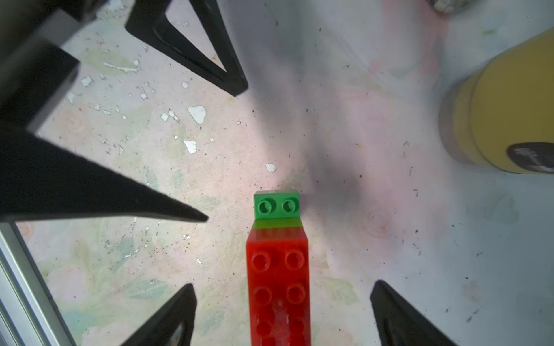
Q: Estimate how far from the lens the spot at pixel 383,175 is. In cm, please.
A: About 23.4 cm
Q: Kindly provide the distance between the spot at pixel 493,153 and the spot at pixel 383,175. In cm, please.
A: About 9.2 cm
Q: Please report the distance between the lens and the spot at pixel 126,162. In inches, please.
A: About 8.8 in
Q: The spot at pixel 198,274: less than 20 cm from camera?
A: No
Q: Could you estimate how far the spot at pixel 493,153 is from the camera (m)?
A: About 0.172 m
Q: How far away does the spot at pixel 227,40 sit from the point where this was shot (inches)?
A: About 4.6 in
